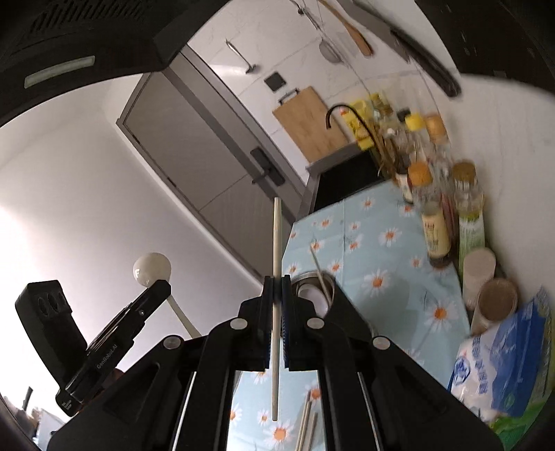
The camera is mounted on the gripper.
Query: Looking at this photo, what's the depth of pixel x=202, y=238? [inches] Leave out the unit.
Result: 68.7
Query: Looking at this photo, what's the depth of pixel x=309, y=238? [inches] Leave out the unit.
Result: 27.2
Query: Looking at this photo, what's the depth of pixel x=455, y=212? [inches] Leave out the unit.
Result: 9.5
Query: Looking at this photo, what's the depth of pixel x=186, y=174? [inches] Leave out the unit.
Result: 57.4
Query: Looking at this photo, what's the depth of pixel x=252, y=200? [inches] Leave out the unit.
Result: 58.0
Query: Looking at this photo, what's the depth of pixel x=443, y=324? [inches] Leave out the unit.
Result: 9.1
